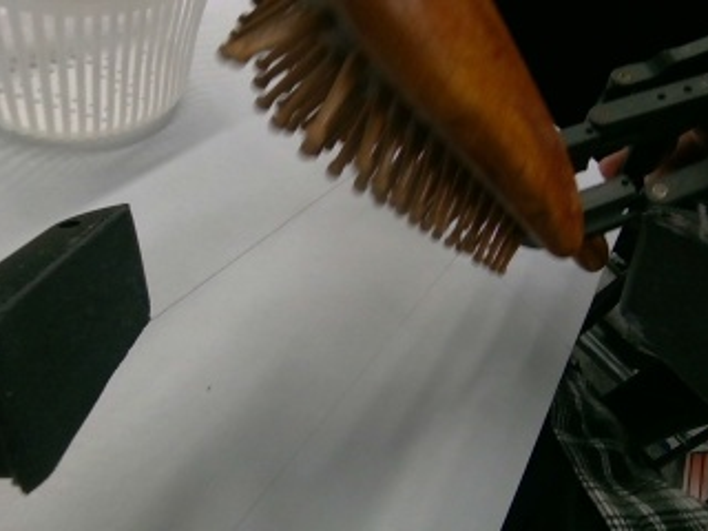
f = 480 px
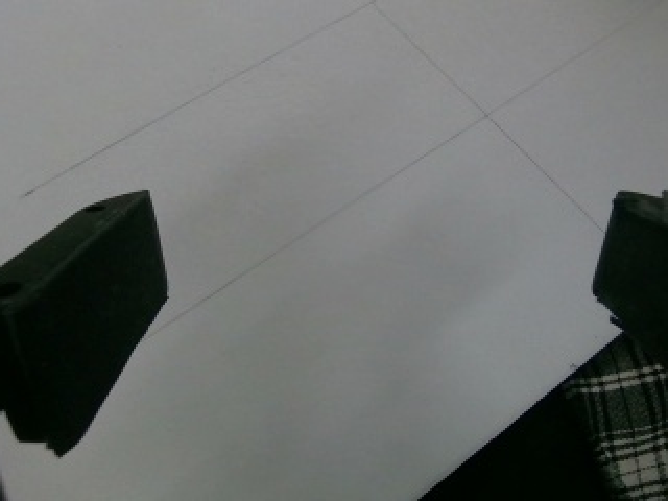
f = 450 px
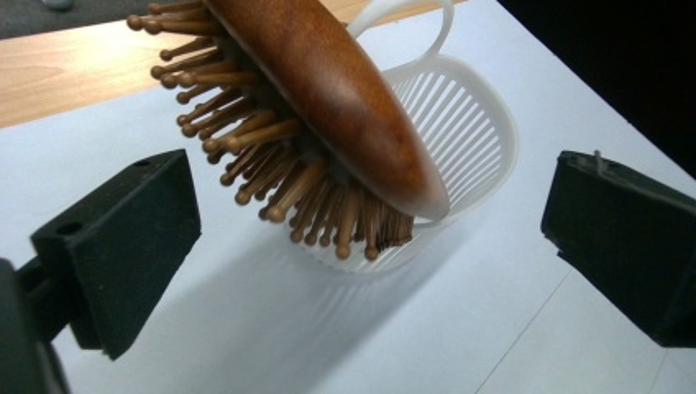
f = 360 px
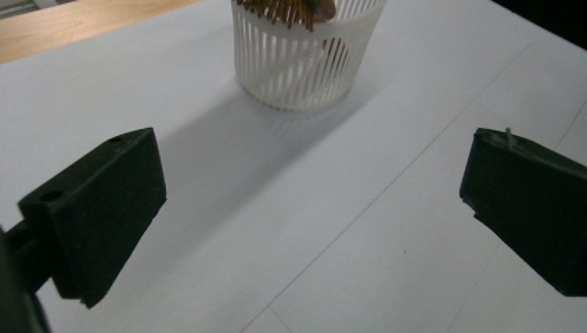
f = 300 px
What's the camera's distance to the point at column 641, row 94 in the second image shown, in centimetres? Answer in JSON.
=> {"value_cm": 21}
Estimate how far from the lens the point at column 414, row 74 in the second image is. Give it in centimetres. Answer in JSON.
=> {"value_cm": 22}
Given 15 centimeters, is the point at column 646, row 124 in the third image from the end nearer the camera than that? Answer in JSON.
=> {"value": false}
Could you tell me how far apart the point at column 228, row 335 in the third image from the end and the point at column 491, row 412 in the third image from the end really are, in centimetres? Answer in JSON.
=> {"value_cm": 11}
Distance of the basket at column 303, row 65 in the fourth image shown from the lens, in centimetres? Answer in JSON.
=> {"value_cm": 23}
